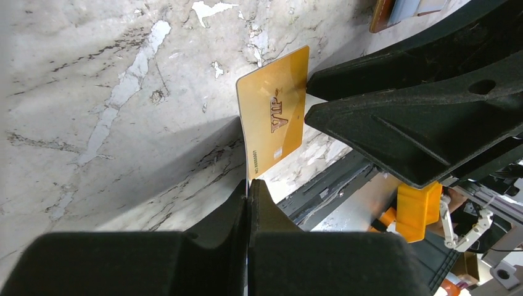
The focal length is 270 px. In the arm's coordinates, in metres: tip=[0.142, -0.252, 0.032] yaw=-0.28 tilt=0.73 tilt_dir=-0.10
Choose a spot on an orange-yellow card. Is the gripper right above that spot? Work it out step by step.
Orange-yellow card: pixel (271, 87)
Where the gripper would land: (223, 160)
Error right in the image ≈ 0.036 m
Error up in the image ≈ 0.036 m
Image right, in the arm's axes = (cos(yaw), sin(yaw)) = (cos(-0.28), sin(-0.28)) = (0.961, -0.276)
Image up, in the arm's axes = (-sin(yaw), cos(yaw)) = (0.276, 0.961)
Move = error right × image right + error up × image up = 0.036 × (0.961, -0.276) + 0.036 × (0.276, 0.961) = (0.045, 0.025) m
Target = tip + move = (0.142, -0.252) + (0.045, 0.025) = (0.187, -0.227) m
Length of the move = √(0.045² + 0.025²) = 0.051 m
Lined up (within 0.02 m)? 0.051 ≥ 0.02, so no
